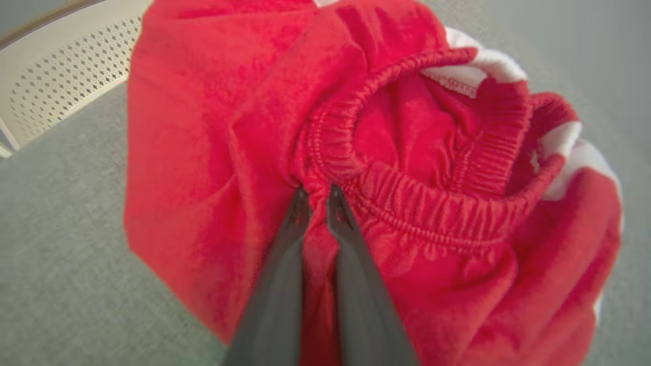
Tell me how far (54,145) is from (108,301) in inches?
2.86

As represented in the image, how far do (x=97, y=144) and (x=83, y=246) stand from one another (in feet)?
0.145

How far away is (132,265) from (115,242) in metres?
0.013

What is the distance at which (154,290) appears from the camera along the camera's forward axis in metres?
0.096

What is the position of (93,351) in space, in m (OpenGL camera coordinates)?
(-0.086, -0.065, -0.087)

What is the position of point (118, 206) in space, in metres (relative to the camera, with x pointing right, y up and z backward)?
(-0.090, -0.013, -0.106)

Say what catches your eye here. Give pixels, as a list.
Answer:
- garment (407,152)

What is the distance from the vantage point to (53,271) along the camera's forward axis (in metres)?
0.094

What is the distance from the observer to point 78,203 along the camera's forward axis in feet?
0.341

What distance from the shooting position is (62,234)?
100 mm

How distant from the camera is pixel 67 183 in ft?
0.347

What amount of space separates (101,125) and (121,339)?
88 mm

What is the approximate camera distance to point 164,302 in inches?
3.73

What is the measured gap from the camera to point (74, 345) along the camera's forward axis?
0.086 meters

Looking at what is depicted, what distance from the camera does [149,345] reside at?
0.294 feet
